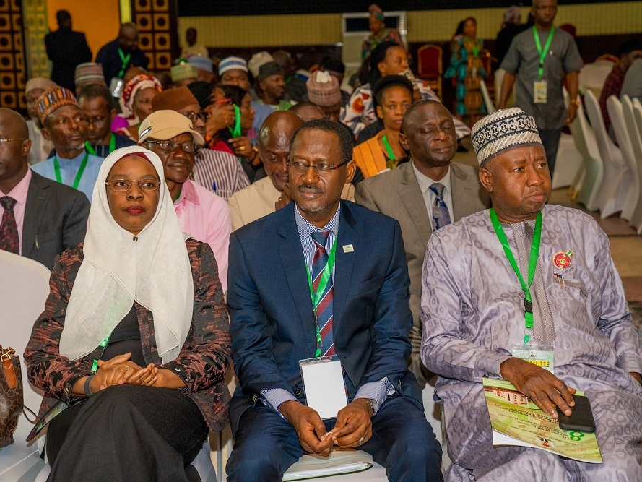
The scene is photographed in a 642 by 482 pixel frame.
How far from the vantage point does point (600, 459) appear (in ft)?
7.14

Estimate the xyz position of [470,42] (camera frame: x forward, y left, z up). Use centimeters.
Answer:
(1339, -252, 334)

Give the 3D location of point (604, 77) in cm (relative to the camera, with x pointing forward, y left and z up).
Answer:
(1329, -474, 273)

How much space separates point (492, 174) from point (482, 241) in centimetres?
23

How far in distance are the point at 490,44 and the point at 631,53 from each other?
808cm

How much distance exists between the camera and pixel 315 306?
2721mm

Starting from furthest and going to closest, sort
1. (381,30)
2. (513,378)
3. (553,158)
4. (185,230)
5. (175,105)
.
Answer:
1. (381,30)
2. (553,158)
3. (175,105)
4. (185,230)
5. (513,378)

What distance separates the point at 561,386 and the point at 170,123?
2231mm

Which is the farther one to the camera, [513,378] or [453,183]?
[453,183]

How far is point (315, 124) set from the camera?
2.86m

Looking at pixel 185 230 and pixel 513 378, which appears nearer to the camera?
pixel 513 378

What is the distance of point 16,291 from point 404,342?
1421 millimetres

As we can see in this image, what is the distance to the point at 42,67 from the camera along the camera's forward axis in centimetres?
1340

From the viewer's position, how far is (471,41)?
13457 millimetres

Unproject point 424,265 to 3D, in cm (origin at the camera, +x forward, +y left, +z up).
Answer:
(280, -36, -9)

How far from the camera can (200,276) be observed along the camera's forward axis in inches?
110

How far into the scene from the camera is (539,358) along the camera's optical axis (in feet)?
8.30

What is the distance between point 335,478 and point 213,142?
132 inches

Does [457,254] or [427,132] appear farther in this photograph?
[427,132]

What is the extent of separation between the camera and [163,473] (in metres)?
2.42

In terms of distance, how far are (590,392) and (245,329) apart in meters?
1.14

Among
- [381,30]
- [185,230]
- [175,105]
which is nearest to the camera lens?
[185,230]

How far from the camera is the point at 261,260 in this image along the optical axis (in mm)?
2739
